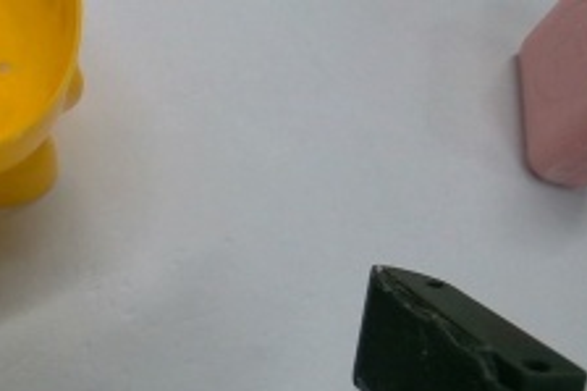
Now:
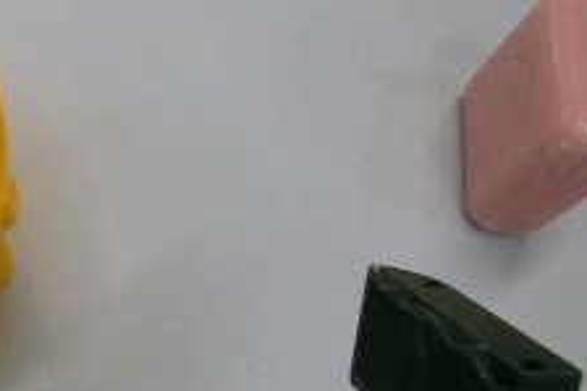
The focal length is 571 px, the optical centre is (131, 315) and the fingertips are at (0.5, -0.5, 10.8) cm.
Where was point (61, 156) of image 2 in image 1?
[110, 71]
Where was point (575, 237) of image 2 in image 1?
out of view
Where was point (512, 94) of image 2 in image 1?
[585, 35]
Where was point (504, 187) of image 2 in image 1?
[575, 128]
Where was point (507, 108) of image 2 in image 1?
[578, 51]
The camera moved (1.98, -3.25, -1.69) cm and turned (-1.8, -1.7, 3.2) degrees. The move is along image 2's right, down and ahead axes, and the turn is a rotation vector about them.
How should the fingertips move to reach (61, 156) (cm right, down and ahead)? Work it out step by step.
In image 1: (110, 71)
Lens distortion: small
Corrected for the turn = (110, 71) rotated by (1.8, 1.7, -3.2) degrees = (113, 51)
Parallax in y = 51 - 156 = -105 px
Pixels from centre = 51 - 315 = -264 px
Depth = (focal length * move down - pixels from centre * move ahead) / parallax = (571 * (-3.25) - (-264) * (-1.69)) / (-105) = (-1855.75 - 446.16) / (-105) = -2301.91 / (-105) = 21.9 cm
Right of the camera = (x - centre x) * depth / focal length = (61 - 131) * 21.9 / 571 = -2.7 cm
Down from the camera = (y - centre y) * depth / focal length = (156 - 315) * 21.9 / 571 = -6.1 cm
Offset = (right, down, depth) - fingertips = (-2.7, -6.1, 21.9) - (0.5, -0.5, 10.8) = (-3.2, -5.6, 11.1) cm
Would the fingertips close on that exact spot? no
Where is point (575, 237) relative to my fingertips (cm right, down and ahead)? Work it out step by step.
In image 1: out of view, so can't triangulate
Estimated depth ~ 23.0 cm
Right of the camera ~ 18.1 cm
Down from the camera ~ -3.2 cm
Offset = (right, down, depth) - fingertips = (18.1, -3.2, 23.0) - (0.5, -0.5, 10.8) = (17.6, -2.7, 12.2) cm
Would the fingertips close on that exact spot? no
